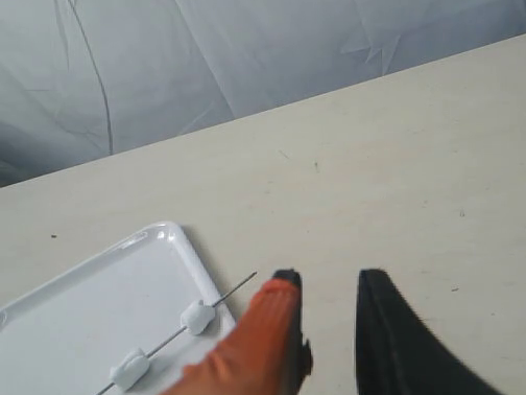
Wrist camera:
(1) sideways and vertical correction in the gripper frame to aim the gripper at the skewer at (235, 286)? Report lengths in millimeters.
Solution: You'd move 75 mm left and 164 mm down.
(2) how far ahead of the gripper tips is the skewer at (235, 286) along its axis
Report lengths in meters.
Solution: About 0.258 m.
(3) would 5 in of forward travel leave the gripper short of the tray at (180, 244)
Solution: yes
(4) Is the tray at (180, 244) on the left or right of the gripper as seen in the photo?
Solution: Going by the photo, left.
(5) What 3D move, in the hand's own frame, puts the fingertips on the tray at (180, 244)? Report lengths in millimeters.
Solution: It's 137 mm left, 160 mm down and 324 mm forward in the gripper's frame.
